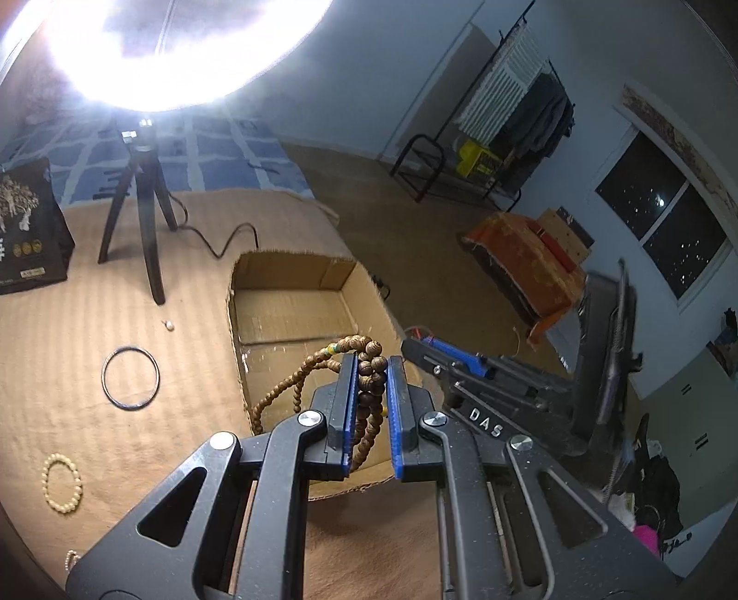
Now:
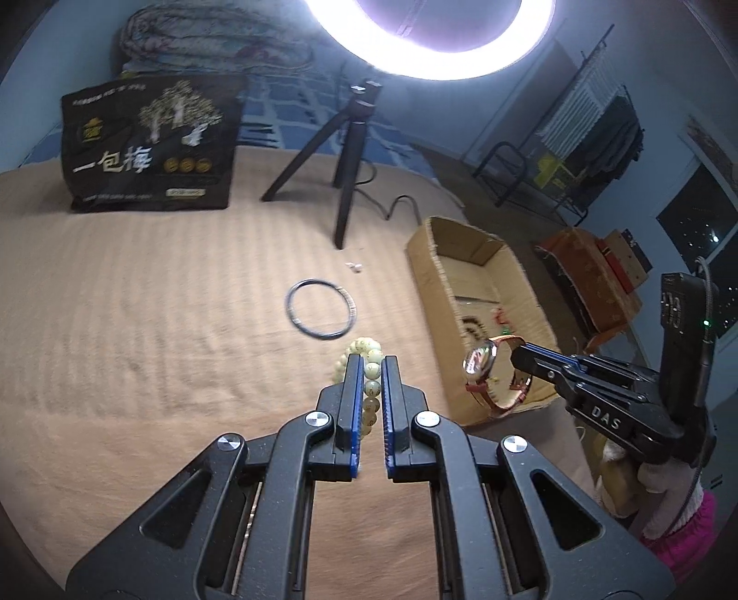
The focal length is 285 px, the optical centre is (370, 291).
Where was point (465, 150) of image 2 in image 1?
[381, 148]
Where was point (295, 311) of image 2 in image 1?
[108, 383]
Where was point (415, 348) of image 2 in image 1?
[224, 413]
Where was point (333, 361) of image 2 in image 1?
[138, 432]
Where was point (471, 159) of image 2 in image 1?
[388, 156]
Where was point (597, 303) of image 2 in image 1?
[534, 288]
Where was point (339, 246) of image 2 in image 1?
[159, 302]
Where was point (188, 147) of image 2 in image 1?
[24, 232]
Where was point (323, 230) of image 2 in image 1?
[143, 286]
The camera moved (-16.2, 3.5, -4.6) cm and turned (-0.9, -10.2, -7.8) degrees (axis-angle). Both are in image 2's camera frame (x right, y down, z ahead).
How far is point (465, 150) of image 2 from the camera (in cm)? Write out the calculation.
Match in image 1: (381, 148)
Lens distortion: too large to triangulate
Depth ≈ 192.6 cm
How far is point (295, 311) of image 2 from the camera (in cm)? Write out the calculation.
Match in image 1: (108, 383)
Lens distortion: too large to triangulate
Depth ≈ 27.4 cm
